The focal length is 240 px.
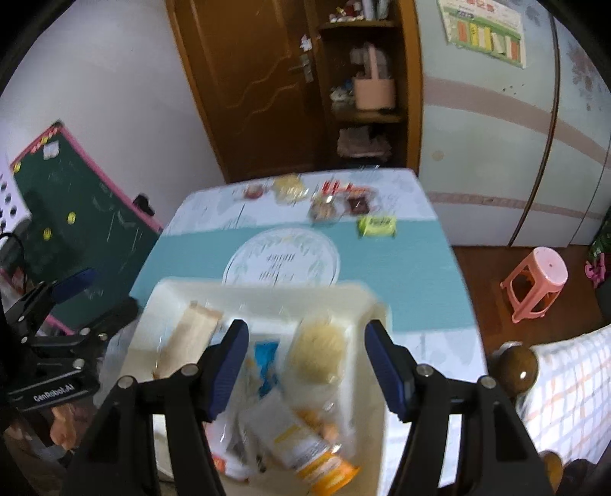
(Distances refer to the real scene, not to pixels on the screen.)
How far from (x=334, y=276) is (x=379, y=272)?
7.1 centimetres

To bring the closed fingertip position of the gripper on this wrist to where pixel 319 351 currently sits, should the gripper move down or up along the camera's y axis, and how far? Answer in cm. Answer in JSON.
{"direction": "down", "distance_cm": 6.6}

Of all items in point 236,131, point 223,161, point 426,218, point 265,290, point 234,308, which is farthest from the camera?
point 223,161

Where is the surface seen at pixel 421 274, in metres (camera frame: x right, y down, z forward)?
(0.178, 0.018, 0.332)

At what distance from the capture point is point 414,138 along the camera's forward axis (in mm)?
731

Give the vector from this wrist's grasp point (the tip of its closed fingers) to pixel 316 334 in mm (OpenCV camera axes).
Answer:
(12, 50, 144)

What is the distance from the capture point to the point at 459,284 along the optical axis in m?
0.31

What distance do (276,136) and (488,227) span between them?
56.99 inches

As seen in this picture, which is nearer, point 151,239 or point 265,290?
point 265,290

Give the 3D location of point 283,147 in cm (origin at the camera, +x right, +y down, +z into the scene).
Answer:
(-15.7, -80.1, 147.9)

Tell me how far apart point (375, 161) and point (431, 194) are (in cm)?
34.2

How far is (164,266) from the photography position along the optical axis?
0.45m

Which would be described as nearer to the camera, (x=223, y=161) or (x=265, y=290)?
(x=265, y=290)

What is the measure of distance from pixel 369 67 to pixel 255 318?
1.02 m

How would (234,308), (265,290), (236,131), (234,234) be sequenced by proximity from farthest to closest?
(236,131) > (234,234) > (234,308) > (265,290)

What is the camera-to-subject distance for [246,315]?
31.8cm

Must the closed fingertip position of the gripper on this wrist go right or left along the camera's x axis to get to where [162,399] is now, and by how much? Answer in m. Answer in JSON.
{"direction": "left", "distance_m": 0.051}

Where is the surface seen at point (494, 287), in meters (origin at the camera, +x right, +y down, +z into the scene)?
(0.996, 0.130, 0.934)

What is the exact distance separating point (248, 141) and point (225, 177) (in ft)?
1.25

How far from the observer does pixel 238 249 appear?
43.8 centimetres

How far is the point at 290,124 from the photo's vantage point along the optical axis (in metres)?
1.34

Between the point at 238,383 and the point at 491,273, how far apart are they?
133.3cm

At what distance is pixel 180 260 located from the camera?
45.4 cm

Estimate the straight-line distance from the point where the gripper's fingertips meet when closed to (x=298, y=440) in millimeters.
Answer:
130

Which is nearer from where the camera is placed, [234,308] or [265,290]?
[265,290]

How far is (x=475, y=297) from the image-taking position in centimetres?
93.6

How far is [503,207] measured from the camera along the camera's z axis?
0.88 m
